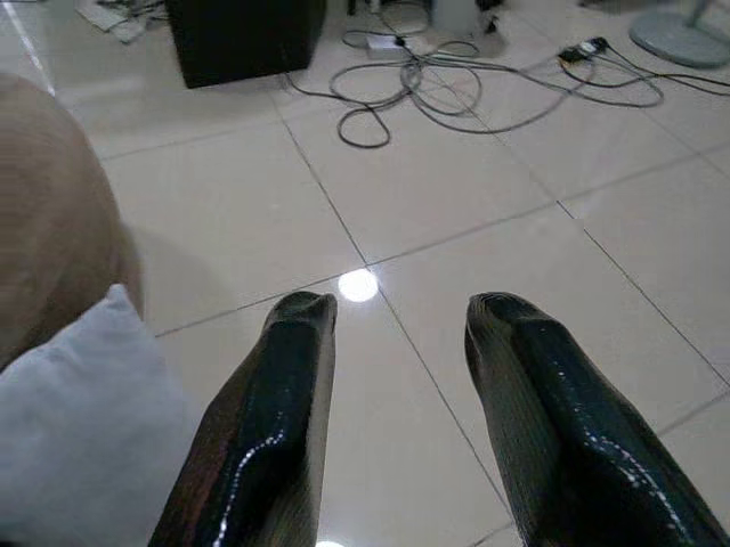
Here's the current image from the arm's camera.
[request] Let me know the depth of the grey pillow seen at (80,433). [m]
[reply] 0.469 meters
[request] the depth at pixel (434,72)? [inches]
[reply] 56.8 inches
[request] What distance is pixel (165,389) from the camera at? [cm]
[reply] 54.8 centimeters
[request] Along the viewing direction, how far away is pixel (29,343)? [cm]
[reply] 52.7 centimeters
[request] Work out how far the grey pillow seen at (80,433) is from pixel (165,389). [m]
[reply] 0.098 meters
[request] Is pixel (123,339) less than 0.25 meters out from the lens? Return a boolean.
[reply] False
